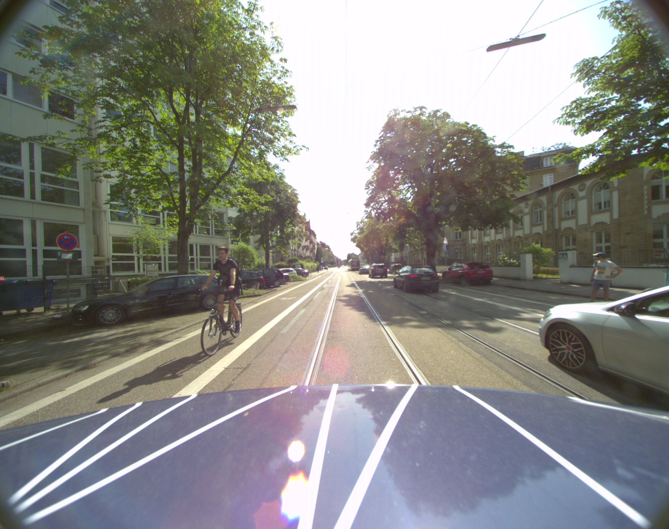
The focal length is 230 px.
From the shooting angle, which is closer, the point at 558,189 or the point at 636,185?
the point at 636,185

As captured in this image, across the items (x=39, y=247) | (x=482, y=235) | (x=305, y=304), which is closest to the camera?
(x=305, y=304)

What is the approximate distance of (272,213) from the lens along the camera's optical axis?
986 inches

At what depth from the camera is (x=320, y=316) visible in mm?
7922

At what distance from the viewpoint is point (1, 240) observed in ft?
38.6

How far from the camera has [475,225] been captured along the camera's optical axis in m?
18.1

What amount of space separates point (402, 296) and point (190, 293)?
30.3 feet

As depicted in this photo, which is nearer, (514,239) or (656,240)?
(656,240)

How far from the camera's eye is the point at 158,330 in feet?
22.2

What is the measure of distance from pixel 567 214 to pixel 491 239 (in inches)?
386

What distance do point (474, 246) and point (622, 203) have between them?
18.1 metres

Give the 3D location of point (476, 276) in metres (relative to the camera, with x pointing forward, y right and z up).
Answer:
(15.22, 9.10, -0.60)

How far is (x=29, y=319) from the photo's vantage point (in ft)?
28.6

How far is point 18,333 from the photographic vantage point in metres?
6.87

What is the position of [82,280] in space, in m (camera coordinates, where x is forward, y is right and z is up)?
(12.52, -13.52, -0.72)

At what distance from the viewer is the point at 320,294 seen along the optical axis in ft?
44.8

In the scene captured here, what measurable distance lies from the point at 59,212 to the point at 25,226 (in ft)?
8.03

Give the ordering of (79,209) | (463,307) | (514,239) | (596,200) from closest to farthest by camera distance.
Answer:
(463,307) → (79,209) → (596,200) → (514,239)

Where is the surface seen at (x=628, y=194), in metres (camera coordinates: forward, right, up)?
(15.41, 19.23, 4.73)

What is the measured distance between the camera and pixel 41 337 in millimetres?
6993

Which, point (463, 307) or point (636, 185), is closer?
point (463, 307)

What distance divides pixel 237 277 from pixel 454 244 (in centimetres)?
4656

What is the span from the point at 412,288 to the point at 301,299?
18.3 feet
